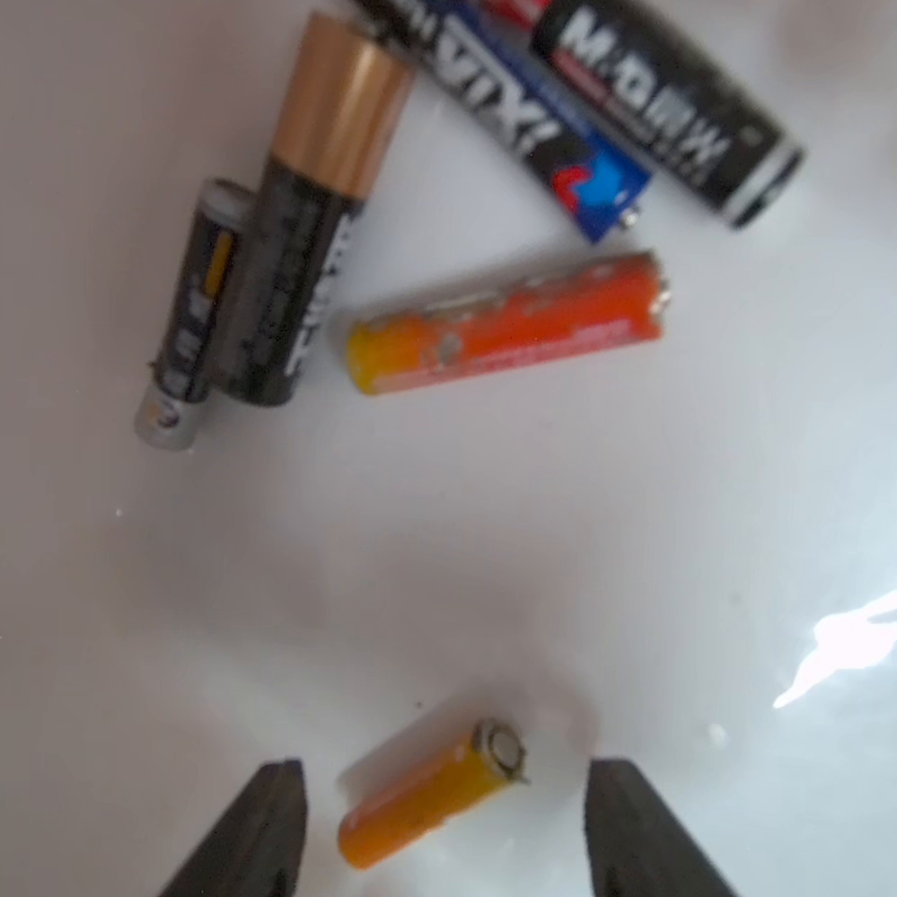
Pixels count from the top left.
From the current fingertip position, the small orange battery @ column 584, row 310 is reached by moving 0.7 inches to the right, 2.7 inches up and 0.5 inches forward.
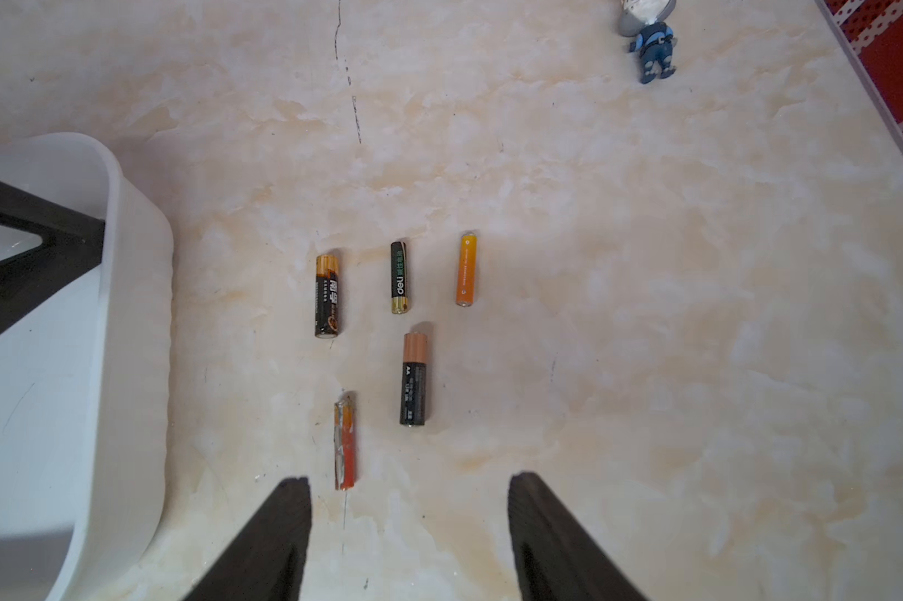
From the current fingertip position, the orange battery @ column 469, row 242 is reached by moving 1.6 inches to the right, 0.4 inches up and 6.5 inches forward.
